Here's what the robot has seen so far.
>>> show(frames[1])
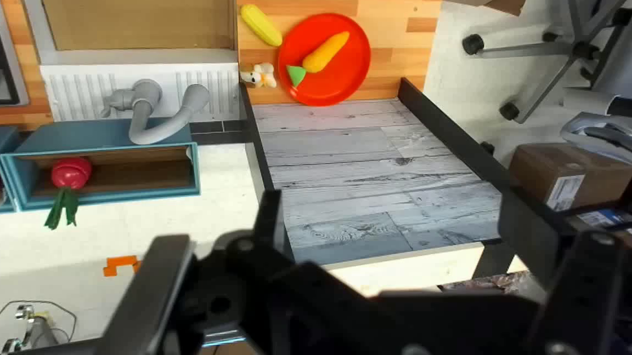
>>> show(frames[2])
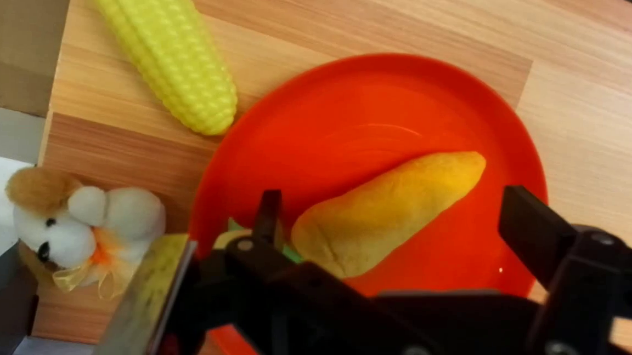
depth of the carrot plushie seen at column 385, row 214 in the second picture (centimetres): 19
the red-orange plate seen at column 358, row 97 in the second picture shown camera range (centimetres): 20
